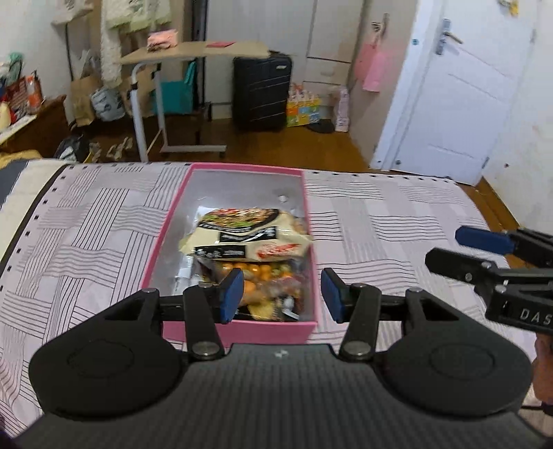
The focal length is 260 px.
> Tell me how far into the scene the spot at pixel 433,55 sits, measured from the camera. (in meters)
1.01
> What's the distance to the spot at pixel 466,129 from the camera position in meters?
1.30
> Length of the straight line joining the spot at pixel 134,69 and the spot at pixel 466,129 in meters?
1.86
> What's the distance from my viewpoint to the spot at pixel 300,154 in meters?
1.57
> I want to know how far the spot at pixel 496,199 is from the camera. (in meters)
1.40
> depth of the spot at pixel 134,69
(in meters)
0.76
